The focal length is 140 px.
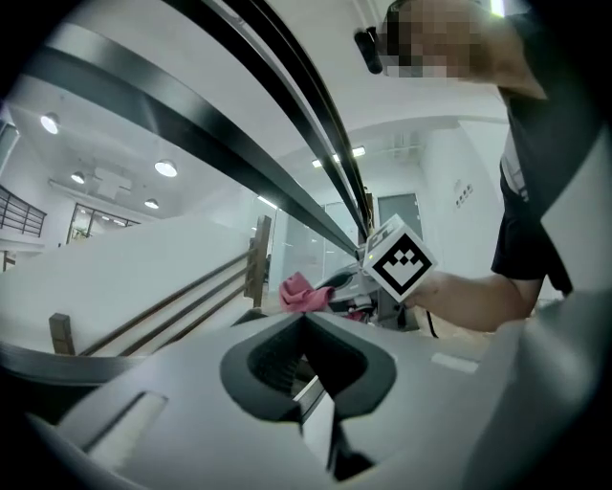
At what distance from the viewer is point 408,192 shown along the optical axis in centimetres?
251.5

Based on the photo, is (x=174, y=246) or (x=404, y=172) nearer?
(x=174, y=246)

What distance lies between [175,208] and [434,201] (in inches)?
290.46

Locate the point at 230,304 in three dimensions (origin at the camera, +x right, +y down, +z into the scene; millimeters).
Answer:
(-770, 653, 1384)

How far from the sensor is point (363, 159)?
3.149m

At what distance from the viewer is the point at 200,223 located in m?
1.222

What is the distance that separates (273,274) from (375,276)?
11.132ft

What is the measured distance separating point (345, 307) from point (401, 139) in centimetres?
361.0

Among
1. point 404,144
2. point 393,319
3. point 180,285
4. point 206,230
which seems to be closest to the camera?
point 393,319

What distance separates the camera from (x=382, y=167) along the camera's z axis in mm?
2899

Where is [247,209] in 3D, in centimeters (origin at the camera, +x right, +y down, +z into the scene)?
(-114.8, -71.7, 281.7)

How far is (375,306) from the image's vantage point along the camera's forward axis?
18.0 cm

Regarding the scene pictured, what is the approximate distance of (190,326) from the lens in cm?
99.2

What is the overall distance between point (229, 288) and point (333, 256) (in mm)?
2256

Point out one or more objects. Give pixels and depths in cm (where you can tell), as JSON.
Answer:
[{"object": "rail", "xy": [191, 144]}, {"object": "cloth", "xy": [304, 292], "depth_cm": 21.6}]

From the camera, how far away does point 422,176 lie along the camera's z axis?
2395 millimetres

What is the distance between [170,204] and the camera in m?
3.997
